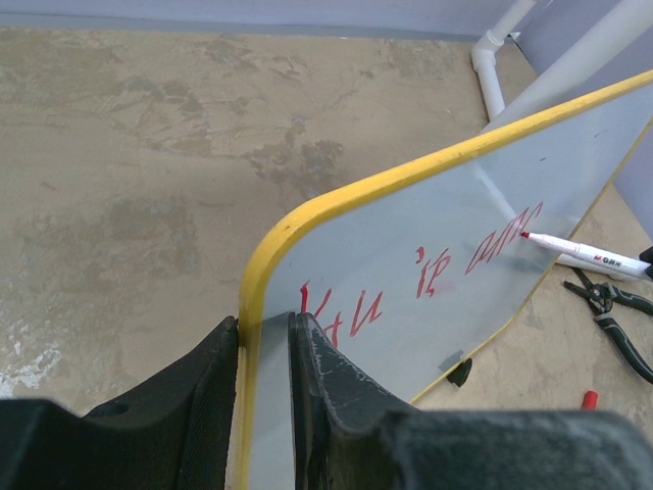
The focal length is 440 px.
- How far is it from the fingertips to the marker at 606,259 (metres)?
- 0.233 m.
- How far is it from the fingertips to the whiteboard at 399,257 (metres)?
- 0.063 m.
